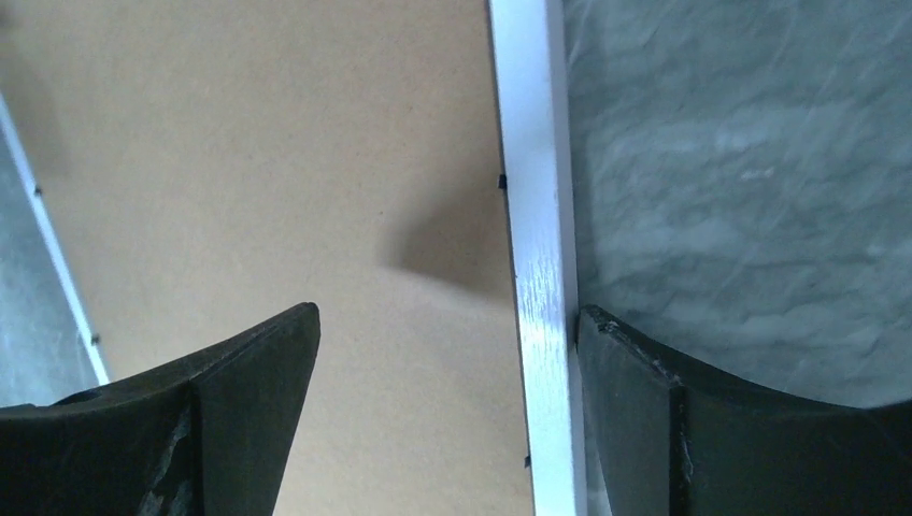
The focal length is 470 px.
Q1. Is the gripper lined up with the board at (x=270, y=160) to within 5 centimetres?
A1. no

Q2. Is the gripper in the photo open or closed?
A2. The gripper is open, with a wide gap between its two fingers.

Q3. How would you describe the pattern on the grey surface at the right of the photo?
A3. It has a mottled, streaky pattern of lighter and darker grey patches.

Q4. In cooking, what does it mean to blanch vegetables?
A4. It means briefly boiling them and then cooling them quickly, usually in ice water.

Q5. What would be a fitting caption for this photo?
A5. A gripper's dark fingers reach toward a pale strip along the edge of a brown surface.

